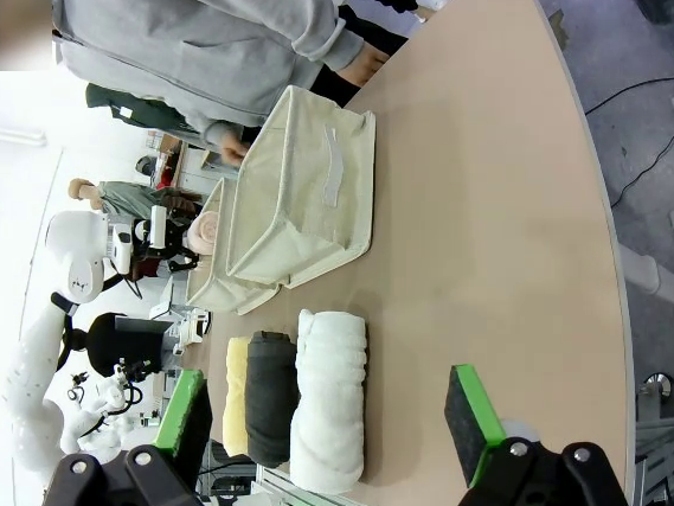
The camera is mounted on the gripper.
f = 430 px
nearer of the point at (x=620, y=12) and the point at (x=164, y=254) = The point at (x=164, y=254)
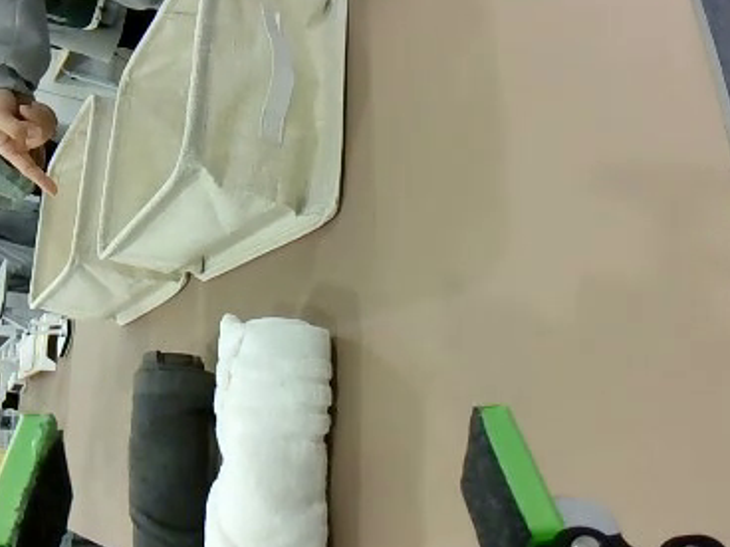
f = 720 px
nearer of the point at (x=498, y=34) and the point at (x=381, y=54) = The point at (x=498, y=34)
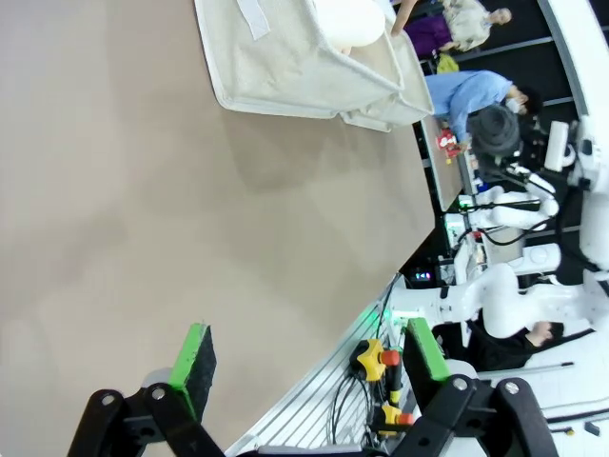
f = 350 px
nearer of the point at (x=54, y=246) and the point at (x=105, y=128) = The point at (x=54, y=246)
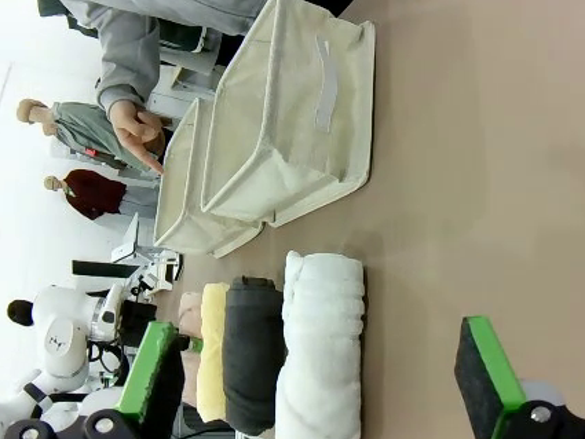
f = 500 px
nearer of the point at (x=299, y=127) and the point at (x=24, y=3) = The point at (x=299, y=127)
